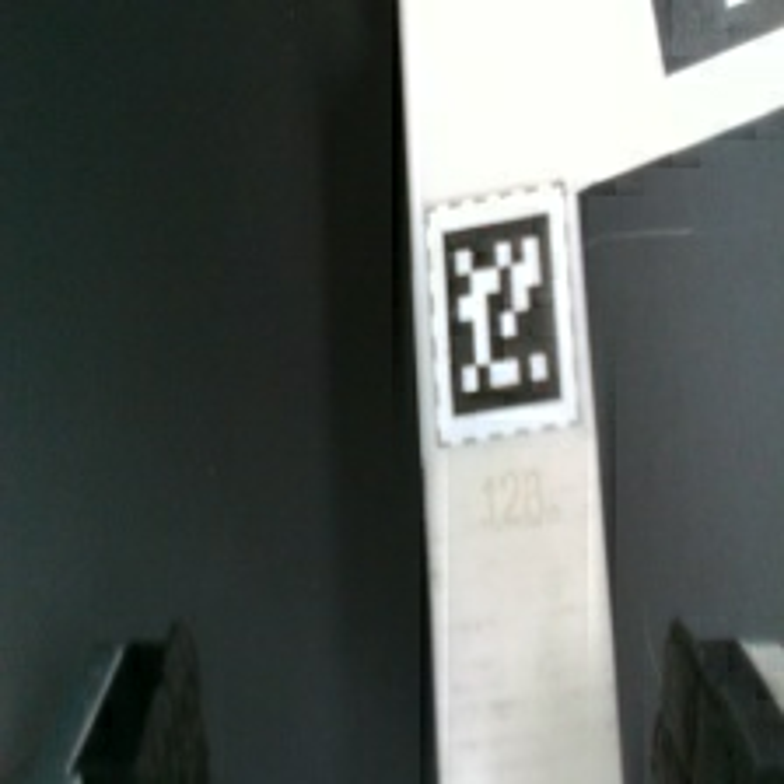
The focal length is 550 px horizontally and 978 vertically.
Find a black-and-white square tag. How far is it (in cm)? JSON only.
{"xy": [498, 267], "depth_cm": 10.3}
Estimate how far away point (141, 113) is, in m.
0.14
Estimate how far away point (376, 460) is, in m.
0.13
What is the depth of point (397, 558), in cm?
12.8
